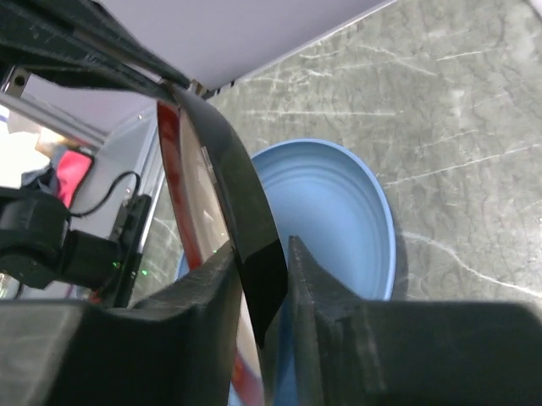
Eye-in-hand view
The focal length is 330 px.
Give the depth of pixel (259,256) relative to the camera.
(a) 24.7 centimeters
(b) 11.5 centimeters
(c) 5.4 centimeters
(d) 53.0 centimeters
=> (b) 11.5 centimeters
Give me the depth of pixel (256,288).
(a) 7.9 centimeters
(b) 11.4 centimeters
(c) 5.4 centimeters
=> (b) 11.4 centimeters
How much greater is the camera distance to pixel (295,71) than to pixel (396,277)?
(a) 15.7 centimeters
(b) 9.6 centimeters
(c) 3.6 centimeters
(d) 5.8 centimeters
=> (a) 15.7 centimeters
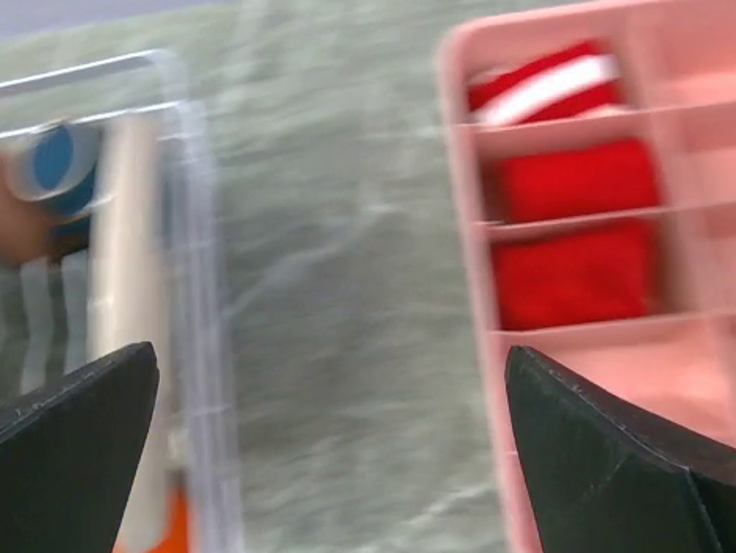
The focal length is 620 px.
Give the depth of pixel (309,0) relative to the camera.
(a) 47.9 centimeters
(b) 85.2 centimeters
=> (a) 47.9 centimeters
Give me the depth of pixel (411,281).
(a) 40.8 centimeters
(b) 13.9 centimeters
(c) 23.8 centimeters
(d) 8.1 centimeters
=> (a) 40.8 centimeters
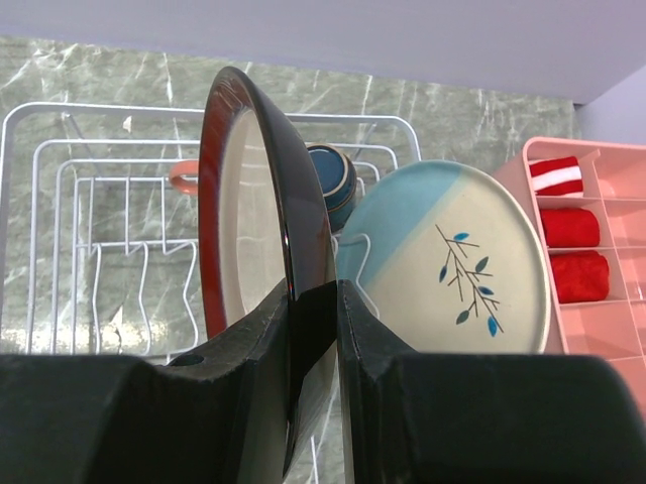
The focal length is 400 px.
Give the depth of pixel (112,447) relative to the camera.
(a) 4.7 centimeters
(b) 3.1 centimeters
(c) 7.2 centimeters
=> (b) 3.1 centimeters
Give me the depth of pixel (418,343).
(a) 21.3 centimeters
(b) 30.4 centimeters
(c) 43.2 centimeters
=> (b) 30.4 centimeters
